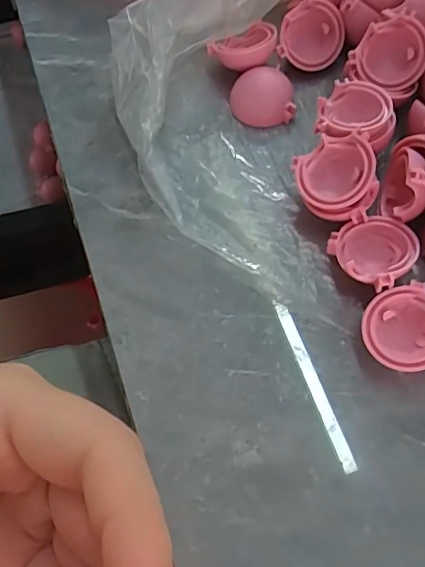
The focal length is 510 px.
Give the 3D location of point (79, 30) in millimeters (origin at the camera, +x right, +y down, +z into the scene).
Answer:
(-67, -128, 260)

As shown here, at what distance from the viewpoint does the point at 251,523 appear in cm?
16.8

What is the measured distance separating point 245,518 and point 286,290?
0.08 meters

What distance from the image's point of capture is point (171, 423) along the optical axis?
0.18m

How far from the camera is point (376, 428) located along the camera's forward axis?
0.18 meters

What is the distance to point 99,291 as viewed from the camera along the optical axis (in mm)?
204

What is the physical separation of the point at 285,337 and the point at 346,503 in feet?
0.20

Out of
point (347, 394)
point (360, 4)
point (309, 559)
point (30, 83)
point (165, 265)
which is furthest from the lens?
point (30, 83)

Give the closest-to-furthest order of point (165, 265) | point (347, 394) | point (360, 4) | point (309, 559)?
1. point (309, 559)
2. point (347, 394)
3. point (165, 265)
4. point (360, 4)

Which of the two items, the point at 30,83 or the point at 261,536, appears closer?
the point at 261,536

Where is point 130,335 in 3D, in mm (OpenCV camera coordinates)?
(-31, 20, 195)

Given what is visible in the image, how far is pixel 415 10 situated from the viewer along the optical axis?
212 mm

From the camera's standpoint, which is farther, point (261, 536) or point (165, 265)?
point (165, 265)

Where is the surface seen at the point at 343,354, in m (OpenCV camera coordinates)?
(0.049, 0.026, 0.189)

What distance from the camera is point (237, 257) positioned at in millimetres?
207

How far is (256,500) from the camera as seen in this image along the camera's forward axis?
17.0 cm

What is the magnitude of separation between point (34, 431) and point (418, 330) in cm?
13.5

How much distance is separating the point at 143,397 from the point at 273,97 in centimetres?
14.1

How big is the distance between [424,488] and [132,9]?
0.725 feet

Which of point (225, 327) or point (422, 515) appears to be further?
point (225, 327)

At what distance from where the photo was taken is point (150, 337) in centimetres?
19.4

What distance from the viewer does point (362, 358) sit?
188 millimetres

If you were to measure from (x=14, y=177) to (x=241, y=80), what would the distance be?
0.40m
